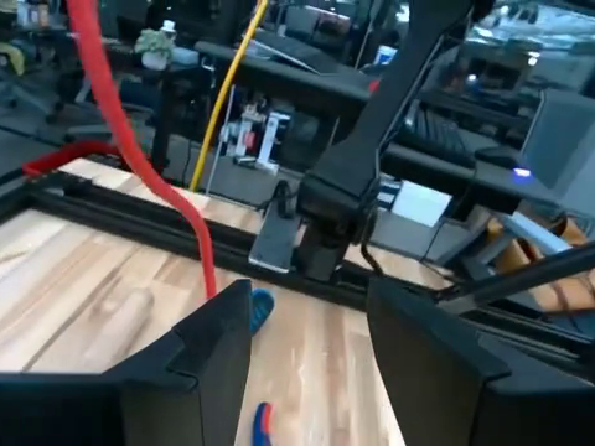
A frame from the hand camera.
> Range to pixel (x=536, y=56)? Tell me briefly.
About 3.2 meters from the camera.
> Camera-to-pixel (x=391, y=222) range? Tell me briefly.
Around 3.0 meters.
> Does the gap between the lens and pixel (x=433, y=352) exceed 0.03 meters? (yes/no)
Yes
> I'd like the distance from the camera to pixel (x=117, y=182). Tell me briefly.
I'd estimate 0.6 meters.
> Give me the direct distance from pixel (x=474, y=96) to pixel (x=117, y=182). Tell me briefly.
It's about 3.5 meters.
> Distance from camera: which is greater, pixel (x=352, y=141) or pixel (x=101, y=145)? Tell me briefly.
The farther one is pixel (x=101, y=145).
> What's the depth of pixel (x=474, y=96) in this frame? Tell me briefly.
I'd say 3.4 meters.
